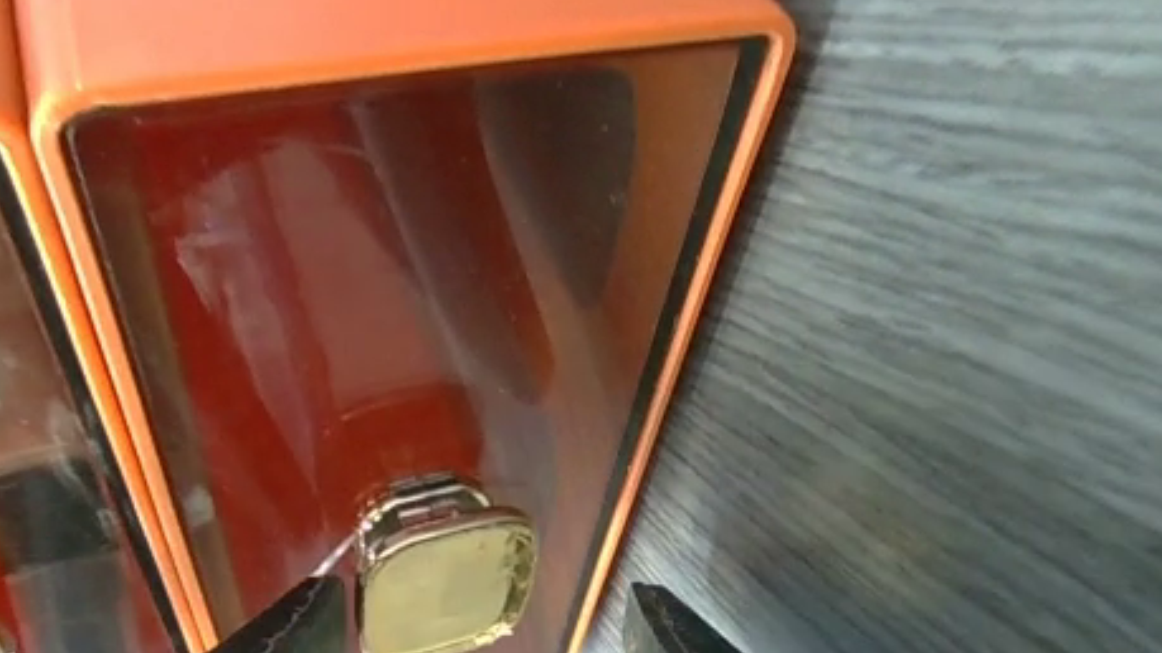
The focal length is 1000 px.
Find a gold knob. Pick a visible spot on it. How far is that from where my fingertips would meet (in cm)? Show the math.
Where the fingertips would meet: at (481, 594), depth ~ 14.9 cm
Gold knob: at (444, 580), depth ~ 14.1 cm
Forward = object depth - fingertip depth = 14.1 - 14.9 = -0.8 cm
Right of the fingertips ~ -0.5 cm
Down from the fingertips ~ -0.3 cm
Distance = sqrt(forward**2 + right**2 + down**2) = sqrt((-0.8)**2 + (-0.5)**2 + (-0.3)**2) = 1.0 cm
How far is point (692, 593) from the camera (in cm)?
16.0
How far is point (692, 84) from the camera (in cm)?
9.7
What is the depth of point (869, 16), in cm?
9.2
